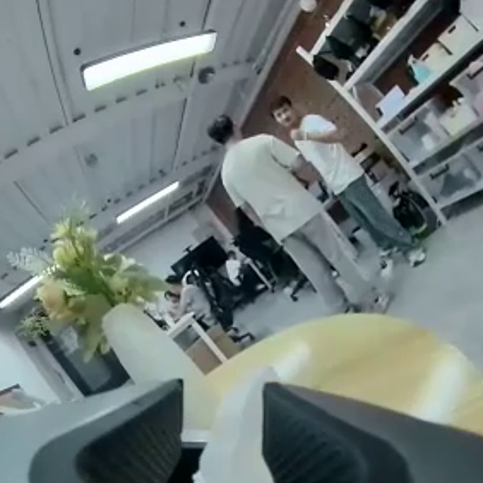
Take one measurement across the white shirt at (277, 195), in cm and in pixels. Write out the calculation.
Physical size: about 71.3 cm
Edge pixels: (241, 141), (299, 227)
Apparent size = sqrt((299 - 241)^2 + (227 - 141)^2) = 104 px
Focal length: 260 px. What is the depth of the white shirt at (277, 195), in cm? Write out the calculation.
Distance from the camera = focal length * physical size / apparent size = 260 * 71.3 / 104 = 178.2 cm
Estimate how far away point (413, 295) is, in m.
1.485
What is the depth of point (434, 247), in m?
1.722
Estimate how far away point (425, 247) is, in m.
1.832
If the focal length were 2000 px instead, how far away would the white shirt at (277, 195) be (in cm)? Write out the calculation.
Distance from the camera = focal length * physical size / apparent size = 2000 * 71.3 / 104 = 1371.2 cm
